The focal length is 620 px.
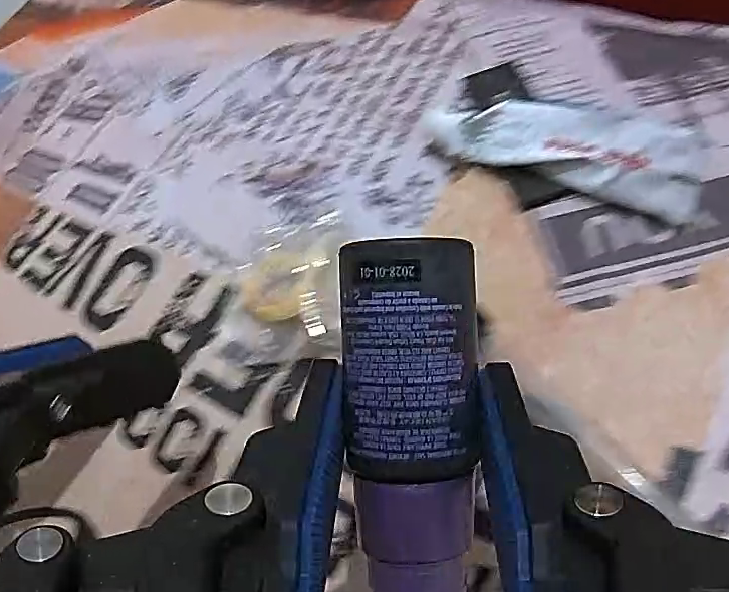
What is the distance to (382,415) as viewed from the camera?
106 millimetres

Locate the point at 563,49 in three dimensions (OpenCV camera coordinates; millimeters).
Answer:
(84, -103, 237)

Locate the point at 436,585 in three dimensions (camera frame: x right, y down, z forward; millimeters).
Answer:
(13, 57, 112)

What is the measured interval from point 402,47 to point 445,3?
0.040 meters

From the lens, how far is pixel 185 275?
238 mm

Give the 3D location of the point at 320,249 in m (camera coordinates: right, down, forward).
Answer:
(-0.016, -0.017, 0.221)

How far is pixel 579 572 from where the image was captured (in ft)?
0.222

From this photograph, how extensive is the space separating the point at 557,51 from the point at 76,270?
235 mm

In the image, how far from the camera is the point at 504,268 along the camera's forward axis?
0.191m

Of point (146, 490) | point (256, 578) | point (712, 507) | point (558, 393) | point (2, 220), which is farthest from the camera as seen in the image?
point (2, 220)

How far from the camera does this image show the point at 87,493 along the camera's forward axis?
19.7cm

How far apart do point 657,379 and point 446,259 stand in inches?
3.37

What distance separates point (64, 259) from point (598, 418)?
24.3 cm

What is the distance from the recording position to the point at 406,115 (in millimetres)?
246

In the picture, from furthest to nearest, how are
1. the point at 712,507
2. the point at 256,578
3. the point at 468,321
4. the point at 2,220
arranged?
the point at 2,220
the point at 712,507
the point at 468,321
the point at 256,578

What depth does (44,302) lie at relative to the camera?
26.1 cm

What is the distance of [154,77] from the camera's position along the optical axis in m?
0.348

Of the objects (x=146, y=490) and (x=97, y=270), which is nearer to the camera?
(x=146, y=490)

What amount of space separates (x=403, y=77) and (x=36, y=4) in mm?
545

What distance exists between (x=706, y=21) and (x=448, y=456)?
0.956ft

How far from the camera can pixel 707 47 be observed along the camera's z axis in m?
0.217

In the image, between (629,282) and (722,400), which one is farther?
(629,282)
